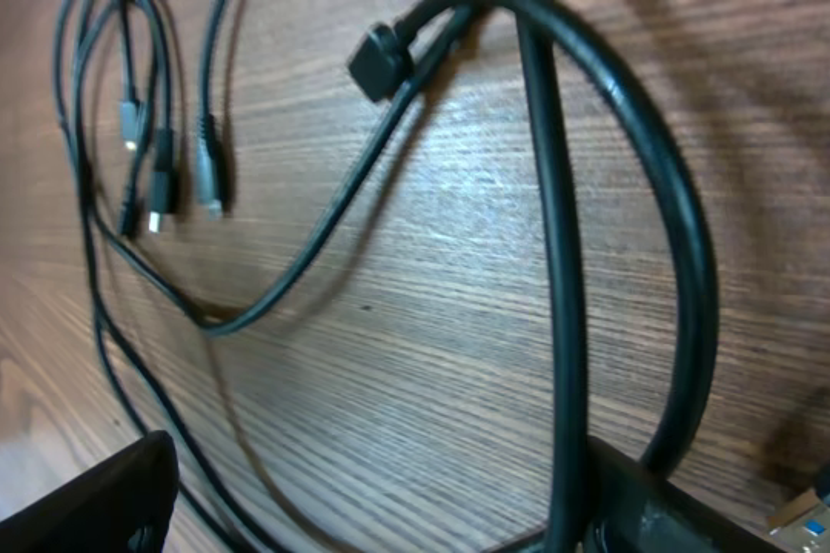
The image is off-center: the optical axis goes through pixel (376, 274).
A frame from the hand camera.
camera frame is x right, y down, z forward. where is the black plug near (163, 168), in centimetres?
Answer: [-10.7, -5.4, 25.0]
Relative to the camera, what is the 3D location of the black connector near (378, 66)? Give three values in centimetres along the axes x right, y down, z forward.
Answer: [0.1, -6.1, 14.4]
